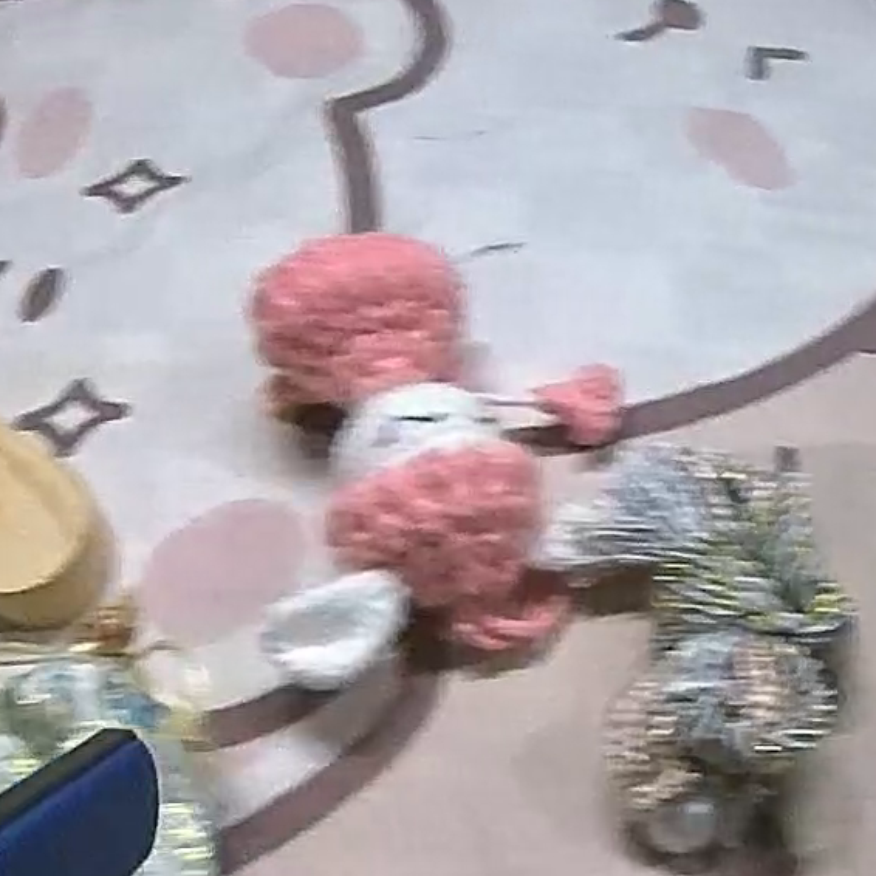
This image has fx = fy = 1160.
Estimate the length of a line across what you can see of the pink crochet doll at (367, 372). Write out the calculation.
Real size ~ 9.8 cm
Edge pixels: (342, 235), (412, 605)
Apparent size = sqrt((412 - 342)**2 + (605 - 235)**2) = 377 px
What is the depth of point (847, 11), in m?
0.44
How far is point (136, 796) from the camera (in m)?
0.13
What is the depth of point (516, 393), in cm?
33.9
